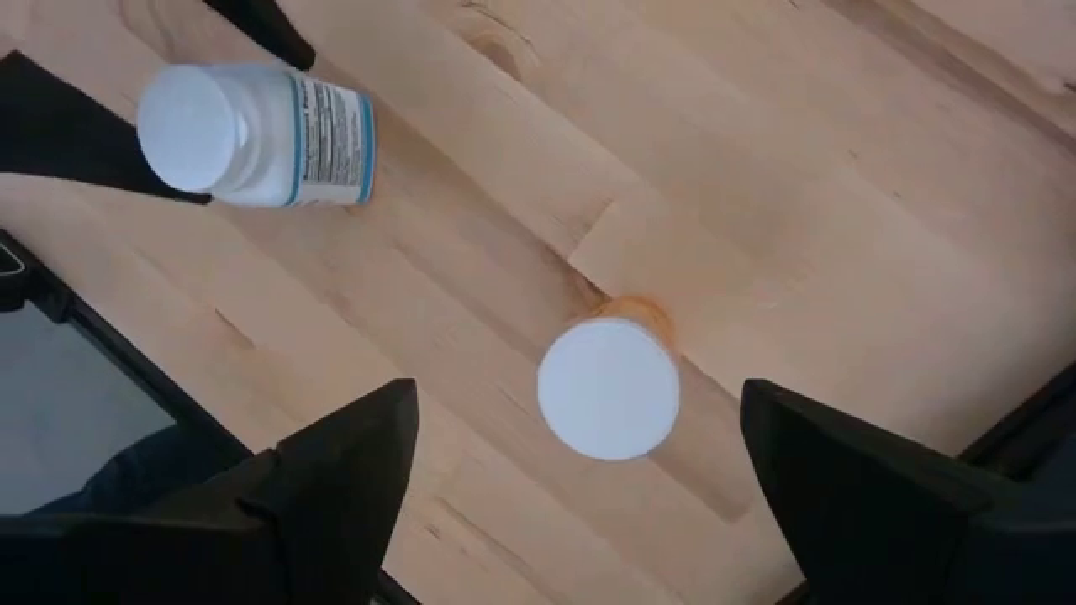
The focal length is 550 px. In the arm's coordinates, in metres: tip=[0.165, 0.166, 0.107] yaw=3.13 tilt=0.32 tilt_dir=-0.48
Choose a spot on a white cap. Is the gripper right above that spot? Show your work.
White cap: at (609, 387)
Going straight down, the gripper lands at: (626, 326)
Gap right in the picture ~ -0.005 m
Gap up in the picture ~ -0.019 m
Picture right, in the arm's axes = (cos(yaw), sin(yaw)) = (cos(3.13), sin(3.13)) = (-1.000, 0.012)
Picture up, in the arm's axes = (-sin(yaw), cos(yaw)) = (-0.012, -1.000)
Move = gap right * picture right + gap up * picture up = -0.005 * (-1.000, 0.012) + (-0.019) * (-0.012, -1.000) = (0.005, 0.019) m
Goal = tip + move = (0.165, 0.166) + (0.005, 0.019) = (0.170, 0.185) m
Length of the move = sqrt(0.005**2 + 0.019**2) = 0.01965 m
Lined up (within 0.02 m)? 0.01965 < 0.02, so yes
